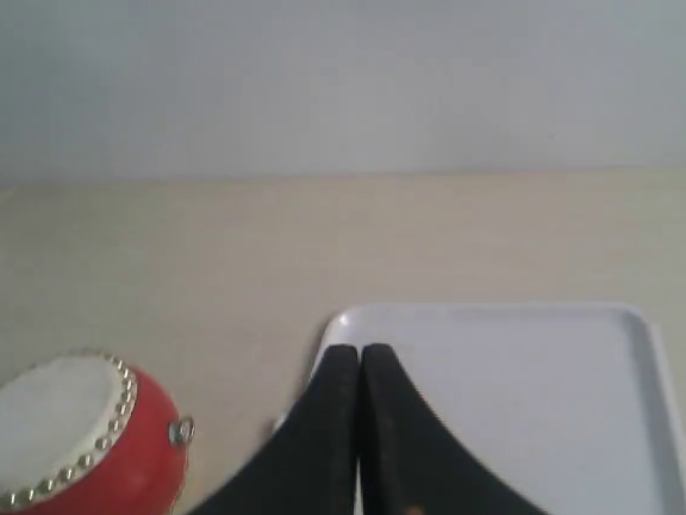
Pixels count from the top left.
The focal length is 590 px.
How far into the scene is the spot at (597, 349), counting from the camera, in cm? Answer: 44.1 centimeters.
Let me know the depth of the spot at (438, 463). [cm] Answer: 7.7 centimeters.
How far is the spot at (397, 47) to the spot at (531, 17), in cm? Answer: 13.5 centimeters.
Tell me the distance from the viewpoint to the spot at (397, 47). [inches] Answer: 23.4 inches.
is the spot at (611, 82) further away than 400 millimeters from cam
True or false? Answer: True.
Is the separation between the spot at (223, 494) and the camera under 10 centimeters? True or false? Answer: True.
